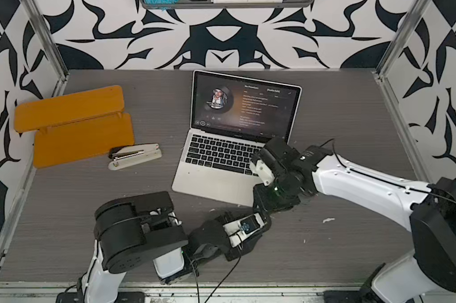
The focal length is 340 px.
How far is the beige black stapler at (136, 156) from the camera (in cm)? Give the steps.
Opposite edges: (110, 159), (161, 152)
True size ≈ 14.8 cm
Apparent size = √((161 - 110)² + (159 - 152)²) = 51 px
Distance = focal length · true size / apparent size = 340 · 14.8 / 51 = 98.7 cm
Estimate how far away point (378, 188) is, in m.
0.518
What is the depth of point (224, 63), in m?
1.240
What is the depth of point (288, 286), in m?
0.798
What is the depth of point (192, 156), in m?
0.993
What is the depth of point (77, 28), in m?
1.118
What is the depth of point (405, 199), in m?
0.482
